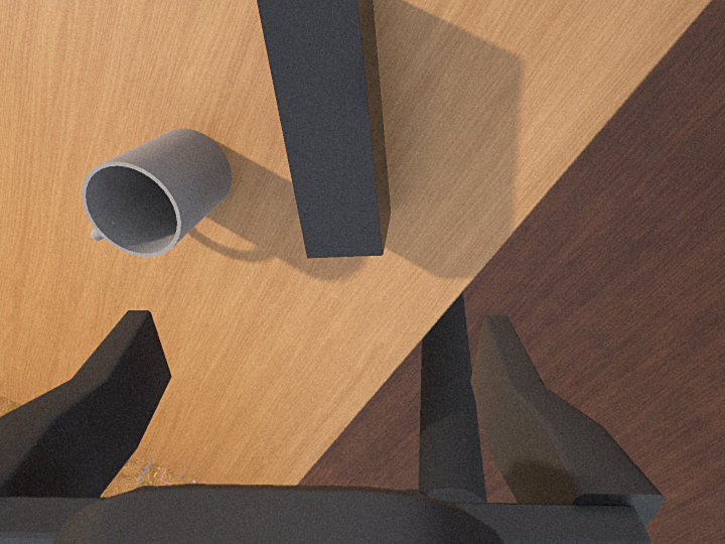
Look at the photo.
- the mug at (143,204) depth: 38.4 cm
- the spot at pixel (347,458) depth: 176.1 cm
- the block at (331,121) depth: 28.7 cm
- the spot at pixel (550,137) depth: 35.2 cm
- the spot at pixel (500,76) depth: 33.4 cm
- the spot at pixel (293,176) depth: 31.0 cm
